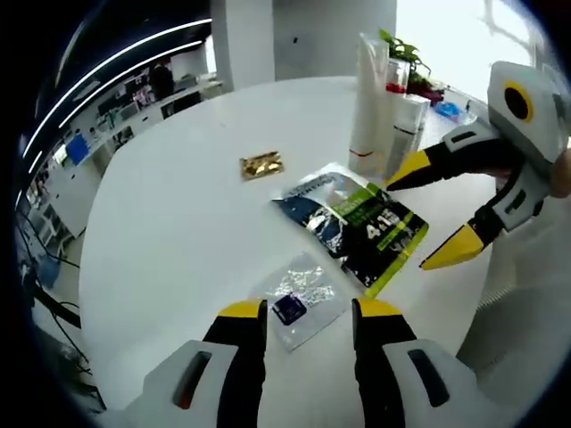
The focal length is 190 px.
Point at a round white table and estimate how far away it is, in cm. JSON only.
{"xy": [178, 205], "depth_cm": 22.4}
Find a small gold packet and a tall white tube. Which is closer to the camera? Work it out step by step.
Small gold packet: at (260, 165), depth ≈ 27.2 cm
Tall white tube: at (368, 98), depth ≈ 16.9 cm
Compare the depths: 16.9 < 27.2
Closer to the camera: tall white tube
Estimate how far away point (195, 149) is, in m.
0.34
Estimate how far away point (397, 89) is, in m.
0.18
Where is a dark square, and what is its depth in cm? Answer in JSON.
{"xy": [293, 300], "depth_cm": 14.5}
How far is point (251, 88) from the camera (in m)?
0.79
